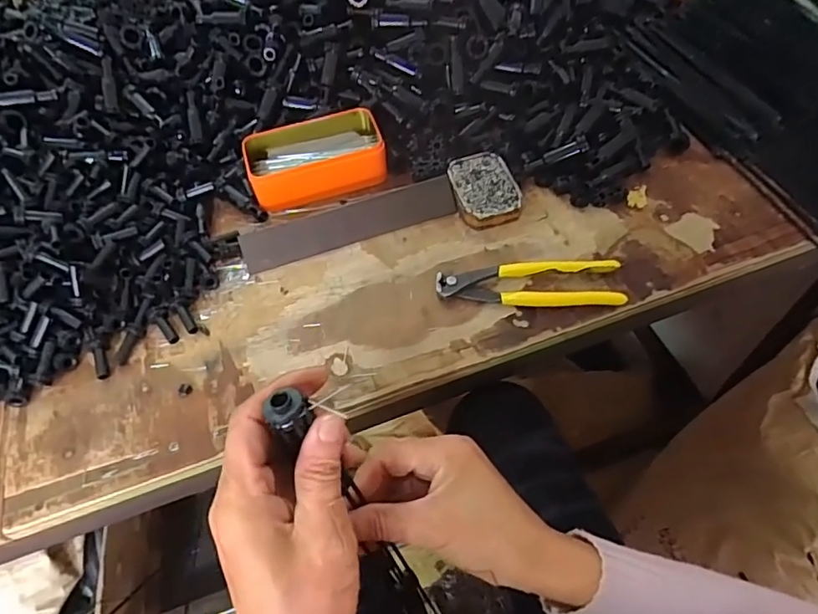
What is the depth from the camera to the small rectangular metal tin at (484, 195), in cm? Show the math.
Edge pixels: (475, 153), (498, 224)
Actual size across the view: about 7.7 cm
Apparent size = sqrt((498 - 475)^2 + (224 - 153)^2) = 75 px
Focal length: about 540 px
Distance = focal length * actual size / apparent size = 540 * 7.7 / 75 = 55.4 cm
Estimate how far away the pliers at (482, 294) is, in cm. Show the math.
Edge pixels: (439, 296), (624, 293)
Actual size across the view: about 17.0 cm
Apparent size = sqrt((624 - 439)^2 + (296 - 293)^2) = 185 px
Distance = focal length * actual size / apparent size = 540 * 17.0 / 185 = 49.6 cm
